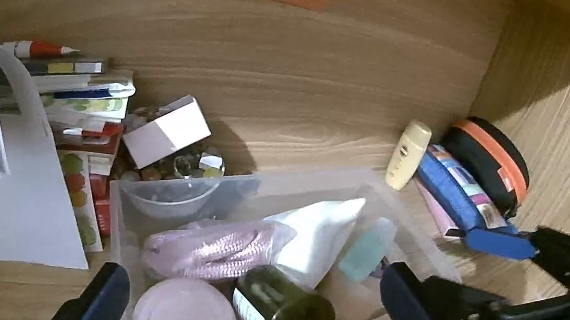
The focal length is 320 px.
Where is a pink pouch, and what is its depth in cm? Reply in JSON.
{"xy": [214, 252], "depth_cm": 18.3}
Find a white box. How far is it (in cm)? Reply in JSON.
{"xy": [167, 132], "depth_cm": 25.8}
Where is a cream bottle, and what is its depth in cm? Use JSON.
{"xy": [409, 153], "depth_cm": 39.0}
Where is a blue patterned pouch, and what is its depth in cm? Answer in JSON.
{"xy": [458, 200], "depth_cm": 34.1}
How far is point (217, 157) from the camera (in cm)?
31.2
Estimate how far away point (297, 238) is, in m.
0.214
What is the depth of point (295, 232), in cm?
21.7
